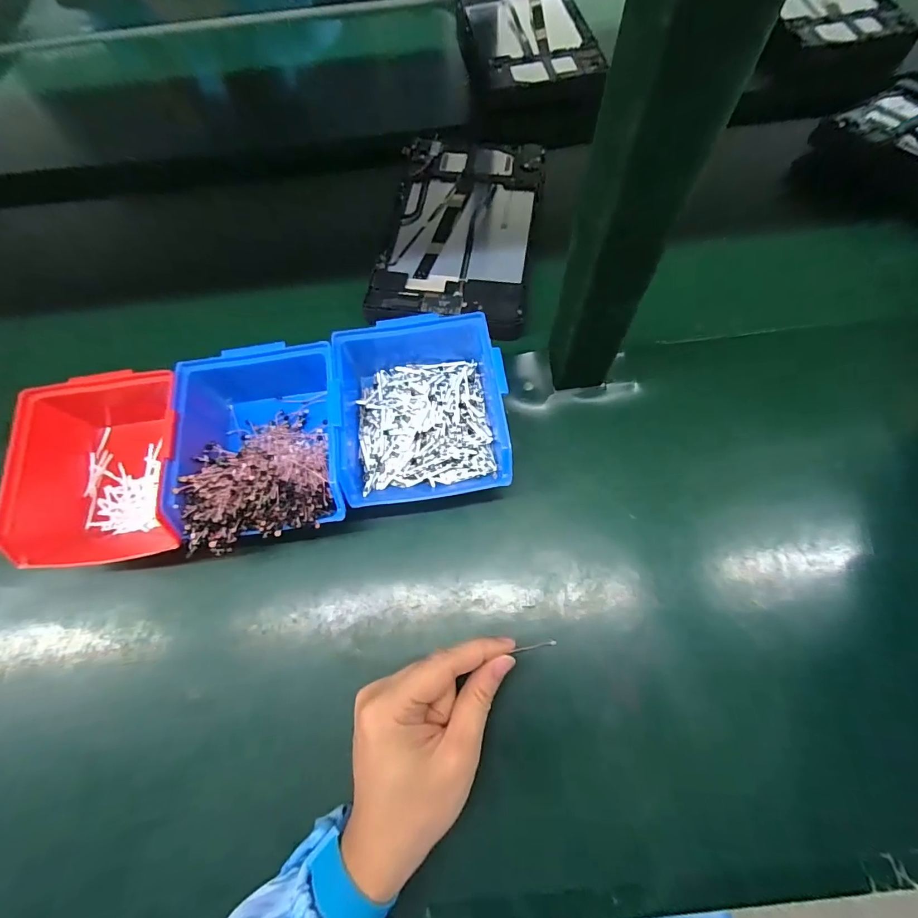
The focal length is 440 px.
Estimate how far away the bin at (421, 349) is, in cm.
35.0
